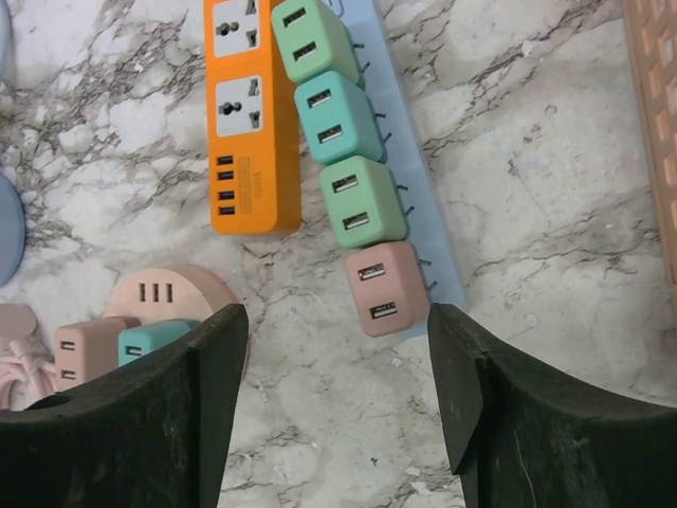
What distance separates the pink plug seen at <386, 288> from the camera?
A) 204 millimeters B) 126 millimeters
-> A)
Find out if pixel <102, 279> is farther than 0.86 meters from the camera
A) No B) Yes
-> A)
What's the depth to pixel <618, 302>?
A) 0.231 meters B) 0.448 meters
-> A)
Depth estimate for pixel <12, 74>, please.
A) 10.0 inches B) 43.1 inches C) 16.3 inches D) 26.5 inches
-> C)
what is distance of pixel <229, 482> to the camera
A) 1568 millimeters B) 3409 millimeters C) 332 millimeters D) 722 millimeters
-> C)
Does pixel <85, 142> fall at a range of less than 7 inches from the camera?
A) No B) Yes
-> A)
